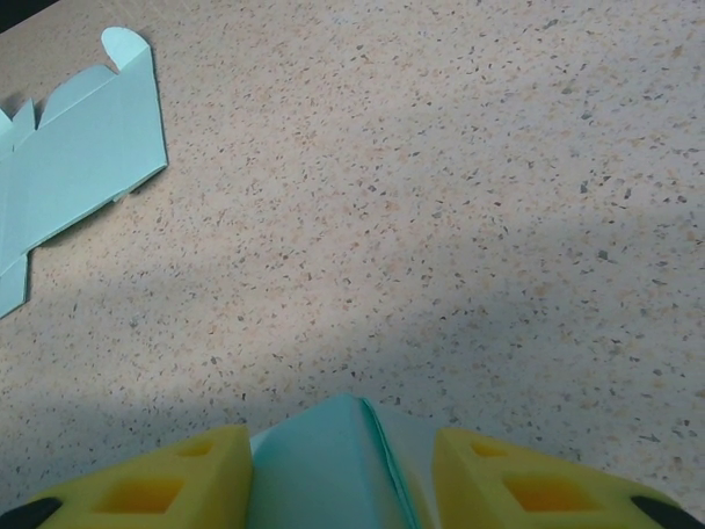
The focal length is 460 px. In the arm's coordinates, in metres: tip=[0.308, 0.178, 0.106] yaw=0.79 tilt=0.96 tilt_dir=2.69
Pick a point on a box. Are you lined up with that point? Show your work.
Box: pixel (334, 476)
Going straight down, the gripper lands at: (348, 452)
Error right in the picture ≈ -0.003 m
Error up in the picture ≈ -0.004 m
Picture right, in the arm's axes = (cos(yaw), sin(yaw)) = (cos(0.79), sin(0.79)) = (0.704, 0.710)
Picture up, in the arm's axes = (-sin(yaw), cos(yaw)) = (-0.710, 0.704)
Move = error right * picture right + error up * picture up = -0.003 * (0.704, 0.710) + (-0.004) * (-0.710, 0.704) = (0.001, -0.005) m
New position = tip + move = (0.308, 0.178) + (0.001, -0.005) = (0.309, 0.173) m
Distance to move = sqrt(0.001^2 + (-0.005)^2) = 0.005 m
Lined up (within 0.02 m)? 0.005 < 0.02, so yes
